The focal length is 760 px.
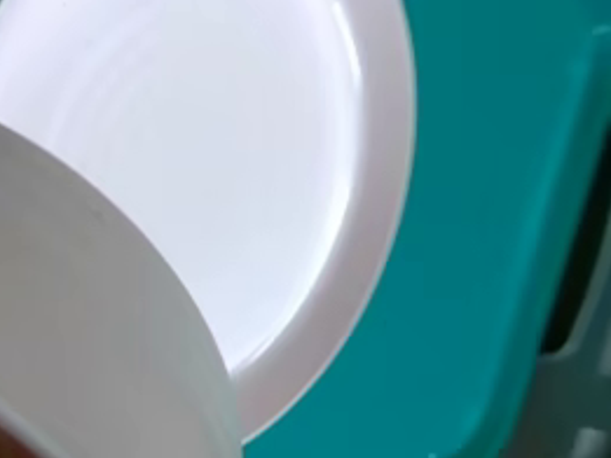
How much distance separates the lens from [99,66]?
0.654ft

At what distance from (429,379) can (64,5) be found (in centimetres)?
28.8

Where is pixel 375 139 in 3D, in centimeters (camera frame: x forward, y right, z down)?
(29.0, 2.5, -3.3)

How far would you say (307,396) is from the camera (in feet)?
1.058

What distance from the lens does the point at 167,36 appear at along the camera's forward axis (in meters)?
0.216

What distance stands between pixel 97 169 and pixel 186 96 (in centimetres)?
3.7

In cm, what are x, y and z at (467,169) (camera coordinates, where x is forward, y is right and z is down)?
(37.6, 7.6, -2.8)

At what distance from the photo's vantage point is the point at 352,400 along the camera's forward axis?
350mm

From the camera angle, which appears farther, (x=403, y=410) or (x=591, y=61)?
(x=591, y=61)

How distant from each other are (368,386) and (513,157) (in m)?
0.146

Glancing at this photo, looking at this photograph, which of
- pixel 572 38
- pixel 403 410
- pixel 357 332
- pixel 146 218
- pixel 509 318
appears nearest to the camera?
pixel 146 218

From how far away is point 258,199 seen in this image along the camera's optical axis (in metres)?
0.263

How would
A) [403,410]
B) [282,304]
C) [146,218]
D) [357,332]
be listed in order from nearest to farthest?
[146,218] → [282,304] → [357,332] → [403,410]

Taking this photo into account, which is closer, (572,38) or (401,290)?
(401,290)

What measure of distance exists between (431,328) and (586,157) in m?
0.160

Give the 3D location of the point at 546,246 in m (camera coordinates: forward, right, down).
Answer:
(0.470, 0.143, 0.011)

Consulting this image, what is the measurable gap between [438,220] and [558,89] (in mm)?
124

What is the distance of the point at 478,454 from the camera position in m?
0.475

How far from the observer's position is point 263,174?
0.262m

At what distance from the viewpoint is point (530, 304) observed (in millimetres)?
473

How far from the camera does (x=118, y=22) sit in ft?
0.657

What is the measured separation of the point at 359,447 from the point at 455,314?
89 millimetres

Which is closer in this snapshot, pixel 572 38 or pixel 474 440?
pixel 572 38
